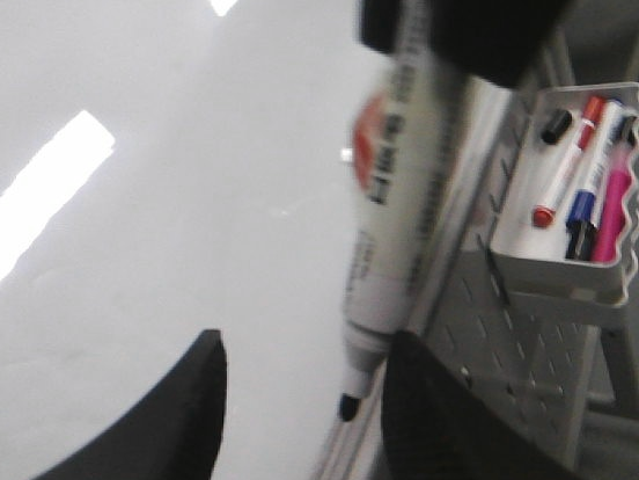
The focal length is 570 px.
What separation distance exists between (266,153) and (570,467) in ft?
1.71

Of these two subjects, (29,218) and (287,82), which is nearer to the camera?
(29,218)

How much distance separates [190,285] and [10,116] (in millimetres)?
99

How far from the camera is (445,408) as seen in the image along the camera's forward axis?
8.6cm

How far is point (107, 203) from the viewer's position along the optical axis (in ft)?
0.71

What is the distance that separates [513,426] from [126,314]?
38.2 cm

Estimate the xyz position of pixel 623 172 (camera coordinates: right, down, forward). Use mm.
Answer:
(234, -53, 447)

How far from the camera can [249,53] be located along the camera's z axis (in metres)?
0.27

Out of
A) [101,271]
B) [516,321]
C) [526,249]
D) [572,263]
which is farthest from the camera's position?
[516,321]

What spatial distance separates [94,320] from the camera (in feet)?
0.64

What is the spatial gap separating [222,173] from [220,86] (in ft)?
0.16

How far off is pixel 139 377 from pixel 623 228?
1.170 feet

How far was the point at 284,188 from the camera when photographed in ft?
0.79

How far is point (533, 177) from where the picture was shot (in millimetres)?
493

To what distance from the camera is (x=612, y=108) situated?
50.6 centimetres

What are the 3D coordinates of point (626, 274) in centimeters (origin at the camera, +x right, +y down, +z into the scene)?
(21.6, 2.4, 41.3)

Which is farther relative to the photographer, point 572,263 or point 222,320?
point 572,263

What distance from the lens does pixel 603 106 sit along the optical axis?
517 millimetres

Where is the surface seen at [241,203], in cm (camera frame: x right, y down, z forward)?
(-3.2, -1.5, 23.3)

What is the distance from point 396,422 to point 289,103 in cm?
18.9

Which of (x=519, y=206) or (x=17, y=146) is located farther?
(x=519, y=206)

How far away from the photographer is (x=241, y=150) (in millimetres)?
245

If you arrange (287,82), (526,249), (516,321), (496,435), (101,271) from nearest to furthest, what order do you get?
(496,435), (101,271), (287,82), (526,249), (516,321)
